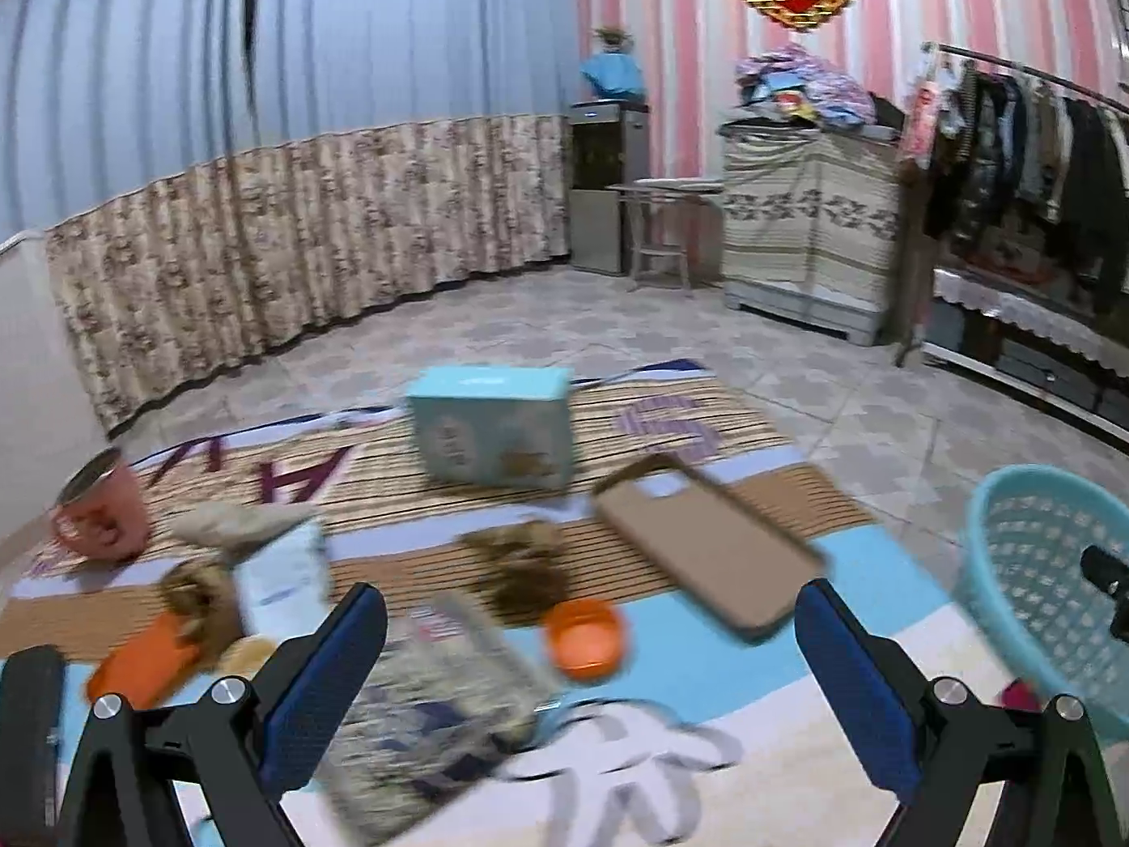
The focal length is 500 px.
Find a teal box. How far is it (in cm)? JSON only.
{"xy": [491, 434], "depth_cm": 32.0}
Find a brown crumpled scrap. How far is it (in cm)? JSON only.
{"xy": [524, 563], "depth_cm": 23.4}
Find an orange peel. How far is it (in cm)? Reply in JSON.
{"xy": [588, 639], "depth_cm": 22.6}
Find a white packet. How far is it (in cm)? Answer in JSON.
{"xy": [285, 580], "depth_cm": 22.6}
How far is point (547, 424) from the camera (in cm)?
30.9
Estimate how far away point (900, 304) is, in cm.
183.4
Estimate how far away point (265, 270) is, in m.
1.77
